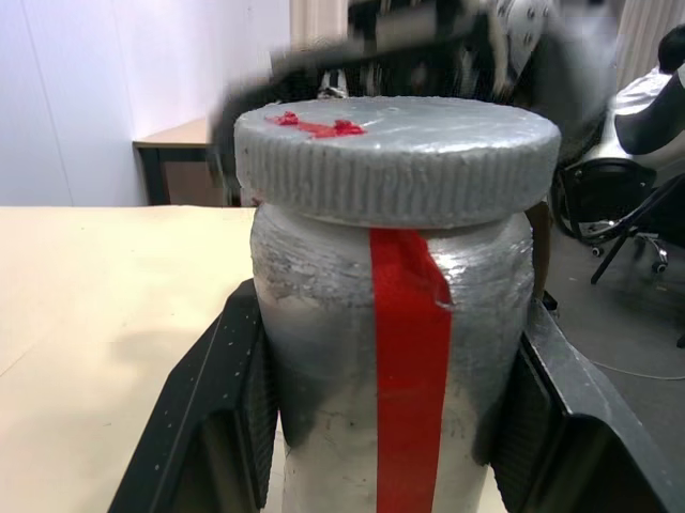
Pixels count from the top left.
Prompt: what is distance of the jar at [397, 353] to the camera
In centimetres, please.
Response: 5.8cm

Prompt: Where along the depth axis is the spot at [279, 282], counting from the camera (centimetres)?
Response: 6.2cm

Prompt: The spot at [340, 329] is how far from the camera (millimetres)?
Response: 58mm

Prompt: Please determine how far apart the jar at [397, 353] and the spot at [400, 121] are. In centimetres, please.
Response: 3.5cm

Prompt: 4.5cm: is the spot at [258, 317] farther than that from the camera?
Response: yes

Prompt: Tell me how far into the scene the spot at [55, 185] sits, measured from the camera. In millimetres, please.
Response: 830mm

